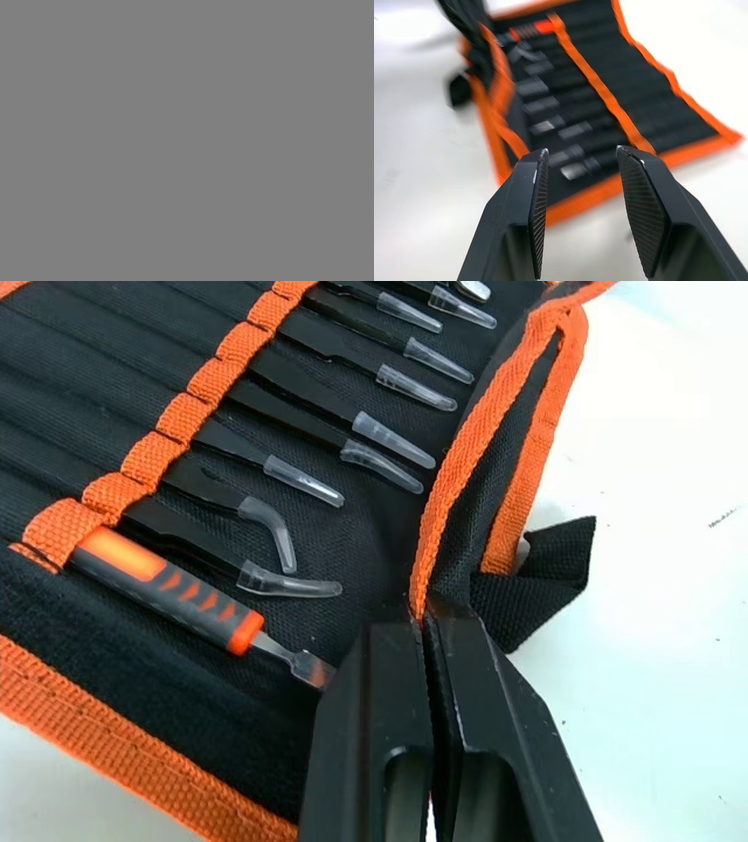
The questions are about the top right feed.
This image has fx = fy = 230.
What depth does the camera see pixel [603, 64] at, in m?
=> 0.212 m.
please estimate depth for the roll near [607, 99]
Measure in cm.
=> Depth: 18.3 cm.
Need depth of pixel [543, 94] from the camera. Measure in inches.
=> Estimated at 7.4 in.
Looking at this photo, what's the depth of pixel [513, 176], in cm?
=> Depth: 7.2 cm.
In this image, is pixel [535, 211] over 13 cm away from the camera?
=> No
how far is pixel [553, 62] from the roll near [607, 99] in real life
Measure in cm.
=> 6.7 cm
